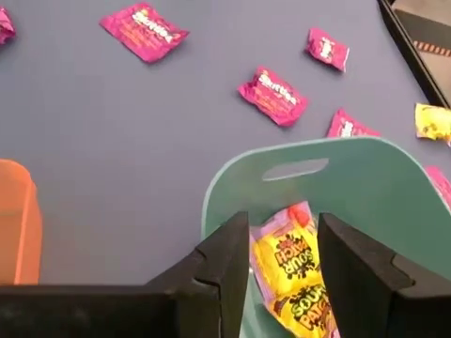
What direction, left or right, puts the gripper in line with the magenta packet seen at (327, 50)? Return JSON.
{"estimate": "right"}
What side-to-side motion aligns the claw with the green bin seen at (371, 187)? Answer in centimetres. Roughly is fine. Return JSON. Count right as positive.
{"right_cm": 9}
Is the green bin beyond where the jaws end up after a 20 cm advance along their pointing direction? Return JSON.
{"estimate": false}
